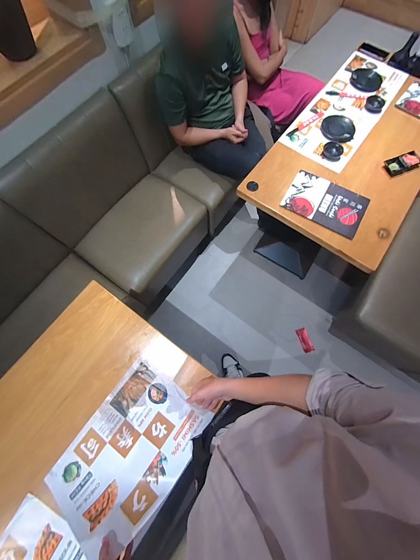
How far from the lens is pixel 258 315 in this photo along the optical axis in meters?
1.41

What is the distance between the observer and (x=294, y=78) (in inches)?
46.62

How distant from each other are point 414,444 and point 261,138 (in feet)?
4.27

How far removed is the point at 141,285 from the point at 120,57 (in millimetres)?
944

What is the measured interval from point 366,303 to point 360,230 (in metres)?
0.38

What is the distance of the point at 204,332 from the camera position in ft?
4.57

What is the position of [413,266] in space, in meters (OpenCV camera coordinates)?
(1.085, -0.074, 1.185)

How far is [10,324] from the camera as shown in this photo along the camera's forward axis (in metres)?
1.04

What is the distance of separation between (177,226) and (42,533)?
1129mm

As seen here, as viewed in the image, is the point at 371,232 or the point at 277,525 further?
the point at 371,232

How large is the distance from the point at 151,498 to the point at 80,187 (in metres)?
1.16

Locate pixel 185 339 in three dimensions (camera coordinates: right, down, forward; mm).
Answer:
(-148, 365, 1349)

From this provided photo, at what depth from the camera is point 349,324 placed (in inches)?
54.79

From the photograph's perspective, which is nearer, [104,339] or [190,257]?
[104,339]

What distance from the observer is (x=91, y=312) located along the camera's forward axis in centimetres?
73.8

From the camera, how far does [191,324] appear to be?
54.84 inches

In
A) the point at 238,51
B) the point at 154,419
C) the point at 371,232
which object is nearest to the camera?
the point at 154,419

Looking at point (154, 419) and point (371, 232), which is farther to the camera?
point (371, 232)

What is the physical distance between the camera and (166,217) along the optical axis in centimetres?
114.1

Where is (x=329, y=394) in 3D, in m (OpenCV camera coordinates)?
(0.200, 0.192, 0.374)

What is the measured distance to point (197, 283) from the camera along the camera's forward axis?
4.787 ft

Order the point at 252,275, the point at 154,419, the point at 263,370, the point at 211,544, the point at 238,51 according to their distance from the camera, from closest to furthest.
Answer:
the point at 211,544, the point at 154,419, the point at 238,51, the point at 263,370, the point at 252,275

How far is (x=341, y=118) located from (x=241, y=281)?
0.93 meters
